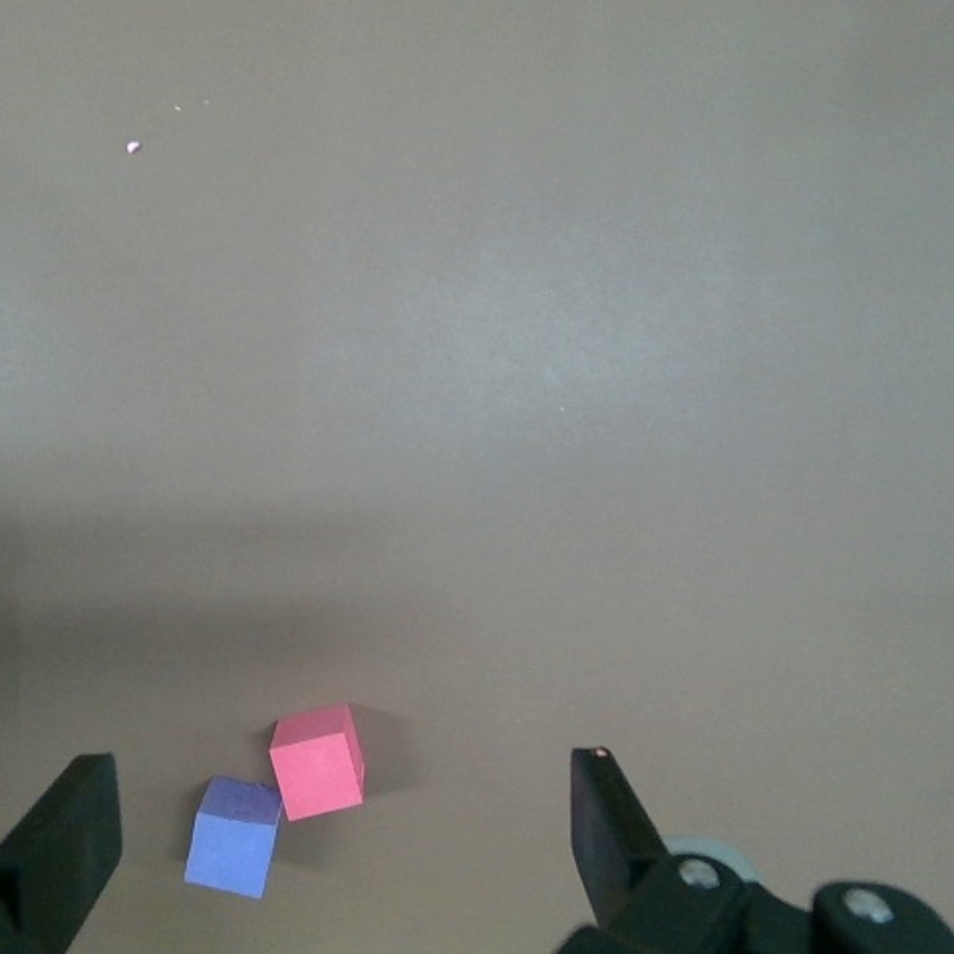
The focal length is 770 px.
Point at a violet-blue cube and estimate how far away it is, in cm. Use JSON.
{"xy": [237, 823], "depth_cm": 58.8}
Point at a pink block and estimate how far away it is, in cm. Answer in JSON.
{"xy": [317, 754], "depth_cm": 58.1}
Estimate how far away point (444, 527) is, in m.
0.623
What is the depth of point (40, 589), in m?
0.633
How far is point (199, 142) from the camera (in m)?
0.599
